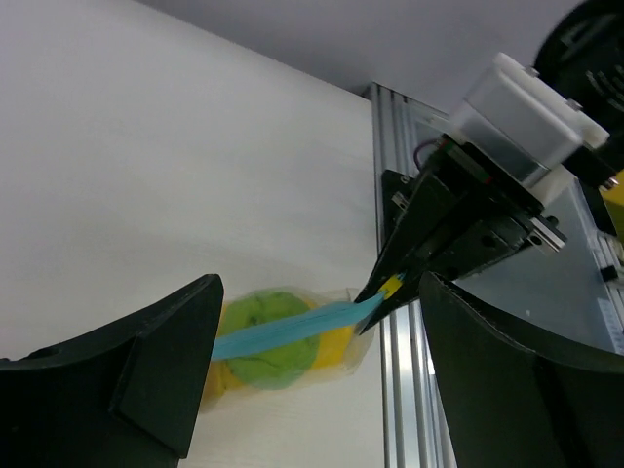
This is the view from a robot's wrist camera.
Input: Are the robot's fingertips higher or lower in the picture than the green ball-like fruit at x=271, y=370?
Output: Higher
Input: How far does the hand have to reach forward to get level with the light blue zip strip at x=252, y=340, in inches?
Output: About 0.7 in
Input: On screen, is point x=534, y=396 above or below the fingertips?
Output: Below
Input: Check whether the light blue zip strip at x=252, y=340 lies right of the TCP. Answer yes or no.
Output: No
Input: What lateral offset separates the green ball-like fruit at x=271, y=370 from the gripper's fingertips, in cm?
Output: Left by 2.9 cm
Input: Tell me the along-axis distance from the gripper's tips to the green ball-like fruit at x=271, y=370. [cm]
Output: About 0.6 cm
